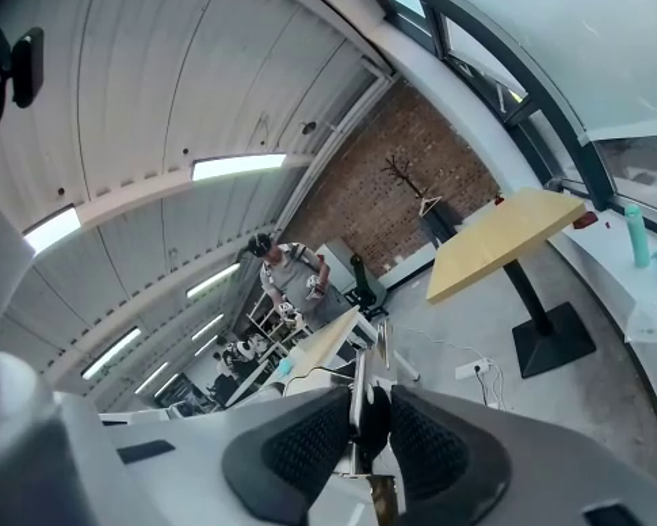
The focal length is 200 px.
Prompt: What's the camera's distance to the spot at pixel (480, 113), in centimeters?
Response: 129.3cm

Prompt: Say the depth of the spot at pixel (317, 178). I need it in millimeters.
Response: 3791mm

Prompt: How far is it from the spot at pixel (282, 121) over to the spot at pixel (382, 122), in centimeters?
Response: 149.2cm

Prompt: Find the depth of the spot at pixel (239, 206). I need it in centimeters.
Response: 338.7cm

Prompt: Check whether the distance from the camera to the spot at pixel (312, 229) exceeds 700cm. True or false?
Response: false

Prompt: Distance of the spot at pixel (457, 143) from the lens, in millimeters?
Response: 2323mm

